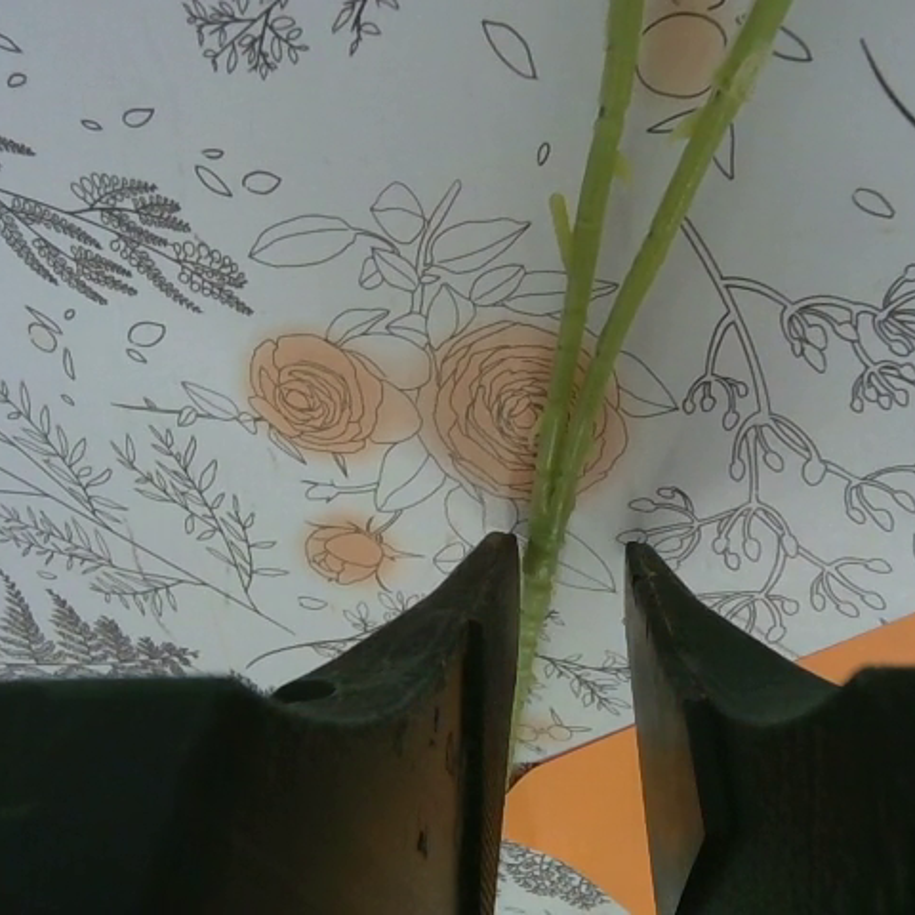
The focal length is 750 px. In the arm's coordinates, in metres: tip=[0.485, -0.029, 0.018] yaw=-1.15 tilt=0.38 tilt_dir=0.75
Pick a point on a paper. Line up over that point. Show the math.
Paper: pixel (262, 281)
Where the gripper would land: (572, 537)
Offset right in the image ≈ -0.056 m
Offset up in the image ≈ 0.052 m
Image right, in the arm's axes = (cos(yaw), sin(yaw)) = (cos(-1.15), sin(-1.15)) = (0.408, -0.913)
Image up, in the arm's axes = (-sin(yaw), cos(yaw)) = (0.913, 0.408)
Move = offset right × image right + offset up × image up = -0.056 × (0.408, -0.913) + 0.052 × (0.913, 0.408) = (0.025, 0.072) m
New position = tip + move = (0.485, -0.029) + (0.025, 0.072) = (0.510, 0.043) m
Length of the move = √(0.025² + 0.072²) = 0.076 m
Lined up before the move (within 0.02 m)? 0.076 ≥ 0.02, so no
